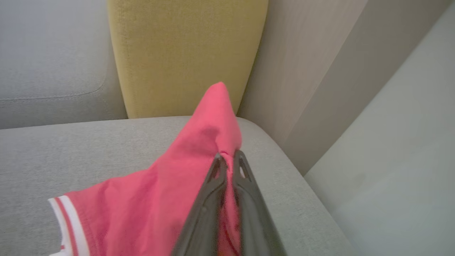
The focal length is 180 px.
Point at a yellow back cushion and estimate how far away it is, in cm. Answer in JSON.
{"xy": [185, 53], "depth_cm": 34.4}
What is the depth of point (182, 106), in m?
0.43
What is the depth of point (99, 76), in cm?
44.4
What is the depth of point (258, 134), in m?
0.38
